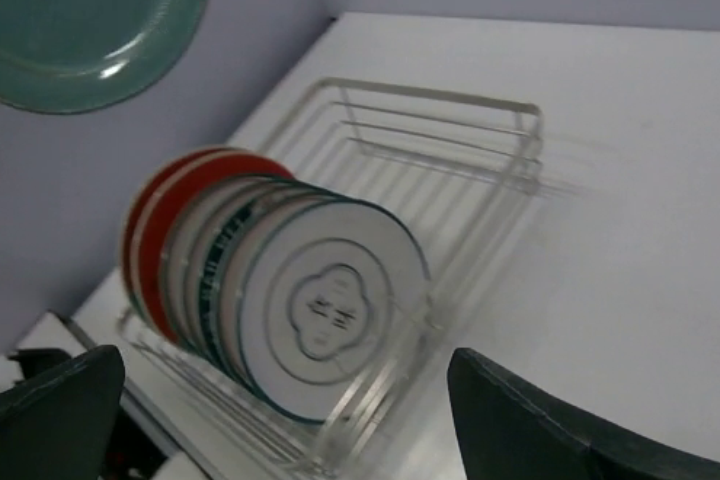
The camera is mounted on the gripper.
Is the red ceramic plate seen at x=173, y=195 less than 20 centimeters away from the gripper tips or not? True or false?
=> false
